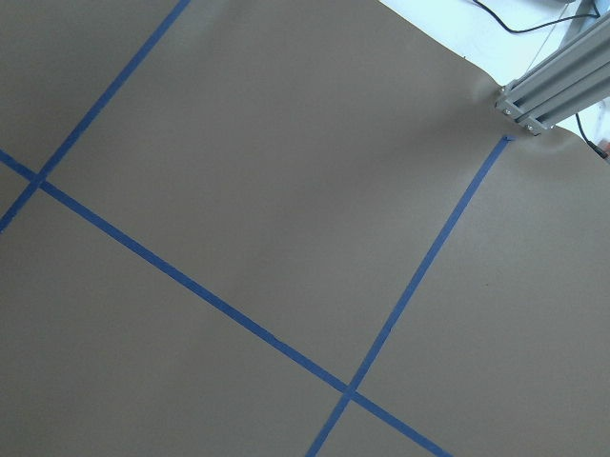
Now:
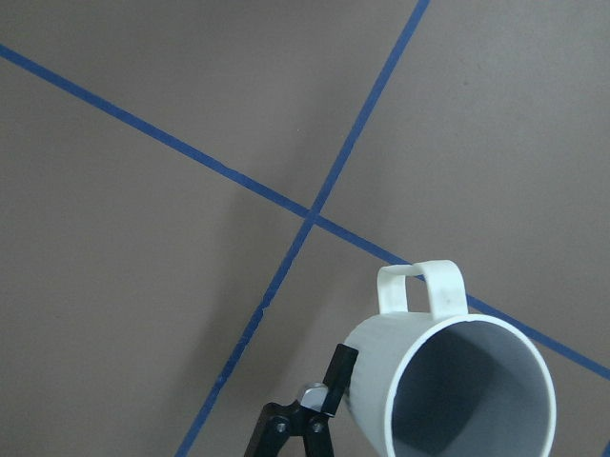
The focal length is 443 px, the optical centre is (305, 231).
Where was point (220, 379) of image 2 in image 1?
out of view
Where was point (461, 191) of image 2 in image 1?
[481, 379]
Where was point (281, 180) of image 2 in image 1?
[325, 356]
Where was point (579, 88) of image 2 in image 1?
[580, 296]
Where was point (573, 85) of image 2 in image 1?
[575, 293]
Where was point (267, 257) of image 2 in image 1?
[306, 428]
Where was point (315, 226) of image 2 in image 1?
[351, 401]
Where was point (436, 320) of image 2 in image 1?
out of view
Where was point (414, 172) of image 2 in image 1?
[441, 359]
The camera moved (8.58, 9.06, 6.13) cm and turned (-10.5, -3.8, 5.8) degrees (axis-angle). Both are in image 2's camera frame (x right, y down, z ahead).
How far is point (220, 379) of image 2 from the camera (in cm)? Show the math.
In image 1: out of view, so can't triangulate
Depth by eye ≈ 43.6 cm
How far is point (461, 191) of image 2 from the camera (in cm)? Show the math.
In image 1: (481, 379)
Lens distortion: small
Corrected for the turn = (481, 379) rotated by (10.5, 3.8, -5.8) degrees = (518, 277)
Shift in y = 277 - 191 = 86 px
Pixels from centre = 277 - 231 = 46 px
Depth = (focal length * move down - pixels from centre * move ahead) / shift = (443 * 9.06 - 46 * 6.13) / 86 = (4013.58 - 281.98) / 86 = 3731.6 / 86 = 43.4 cm
